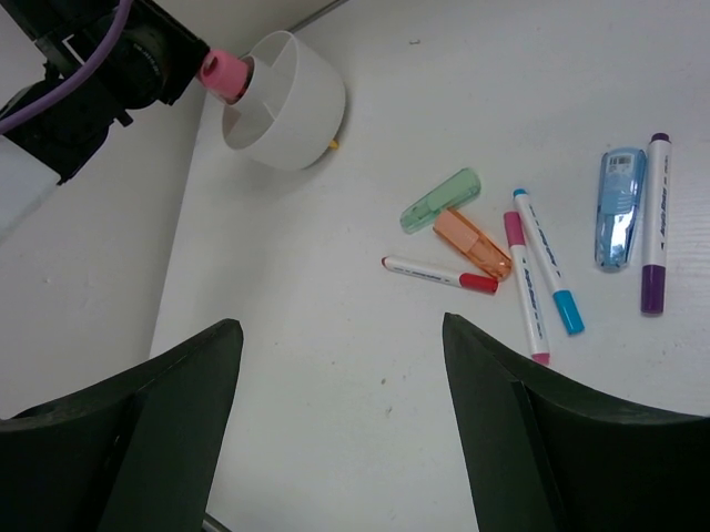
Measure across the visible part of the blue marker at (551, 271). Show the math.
True size ≈ 12.4 cm
Edge pixels: (516, 190), (578, 333)
Size in pixels = √((578 − 516)² + (333 − 190)²) = 156 px
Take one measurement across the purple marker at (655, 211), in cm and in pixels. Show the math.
True size ≈ 12.5 cm
Edge pixels: (651, 314), (659, 133)
Size in pixels = √((659 − 651)² + (314 − 133)²) = 181 px
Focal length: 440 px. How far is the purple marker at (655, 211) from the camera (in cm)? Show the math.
Distance from the camera = focal length × true size ÷ size in pixels = 440 × 12.5 ÷ 181 = 30.4 cm
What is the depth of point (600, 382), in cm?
29.3
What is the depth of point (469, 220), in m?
0.390
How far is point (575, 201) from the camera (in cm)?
33.1
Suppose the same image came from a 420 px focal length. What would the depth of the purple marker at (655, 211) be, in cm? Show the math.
Distance from the camera = focal length × true size ÷ size in pixels = 420 × 12.5 ÷ 181 = 29.0 cm
